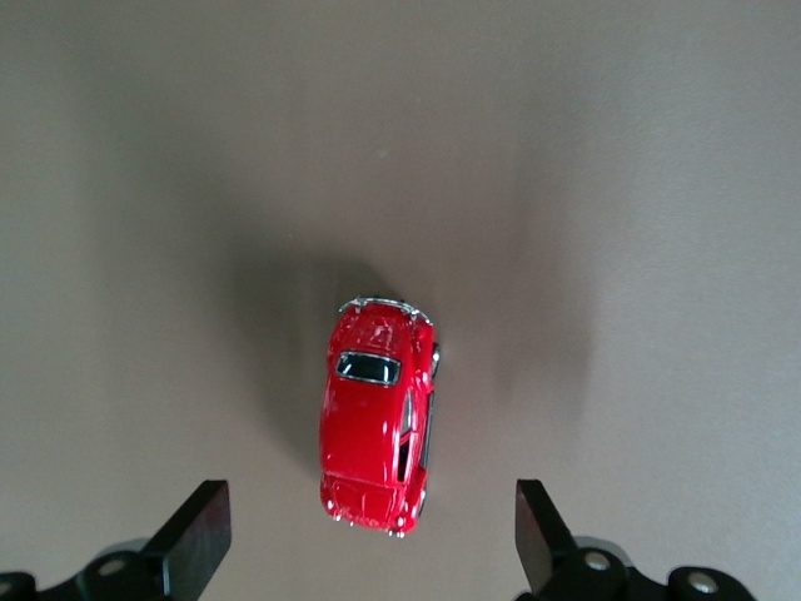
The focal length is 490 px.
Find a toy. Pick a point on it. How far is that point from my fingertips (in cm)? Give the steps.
Where the fingertips would meet: at (373, 489), depth ~ 16.4 cm
Toy: at (382, 347), depth ~ 19.4 cm
Ahead = object depth - fingertip depth = 19.4 - 16.4 = 3.0 cm
Right of the fingertips ~ 0.2 cm
Down from the fingertips ~ -4.6 cm
Straight-line distance = sqrt(ahead**2 + right**2 + down**2) = sqrt(3.0**2 + 0.2**2 + (-4.6)**2) = 5.5 cm
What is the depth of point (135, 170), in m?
0.23
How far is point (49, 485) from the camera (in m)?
0.30
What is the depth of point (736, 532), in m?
0.19
